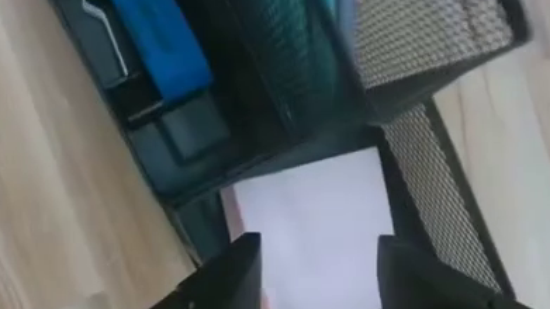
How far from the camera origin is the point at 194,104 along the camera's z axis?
18.6 cm

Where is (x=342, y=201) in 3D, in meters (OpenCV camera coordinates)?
(0.031, 0.022, 0.207)

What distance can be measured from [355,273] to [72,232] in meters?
0.124

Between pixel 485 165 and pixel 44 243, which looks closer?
pixel 44 243

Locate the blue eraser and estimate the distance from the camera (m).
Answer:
[152, 30], 0.170 m

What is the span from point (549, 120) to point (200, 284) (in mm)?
248

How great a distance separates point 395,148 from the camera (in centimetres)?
21.7

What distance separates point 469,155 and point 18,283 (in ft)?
0.707

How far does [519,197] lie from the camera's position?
247 millimetres

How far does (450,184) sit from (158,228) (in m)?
0.140

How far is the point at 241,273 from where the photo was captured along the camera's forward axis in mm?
81

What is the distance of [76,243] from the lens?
178 millimetres

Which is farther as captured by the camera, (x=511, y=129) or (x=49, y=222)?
(x=511, y=129)

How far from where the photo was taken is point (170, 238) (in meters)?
0.189

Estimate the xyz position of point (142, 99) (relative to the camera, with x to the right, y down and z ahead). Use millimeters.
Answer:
(-52, -22, 181)

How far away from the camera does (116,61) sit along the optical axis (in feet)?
0.589

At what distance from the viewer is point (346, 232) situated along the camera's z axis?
0.684 feet

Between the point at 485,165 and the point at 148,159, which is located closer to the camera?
the point at 148,159
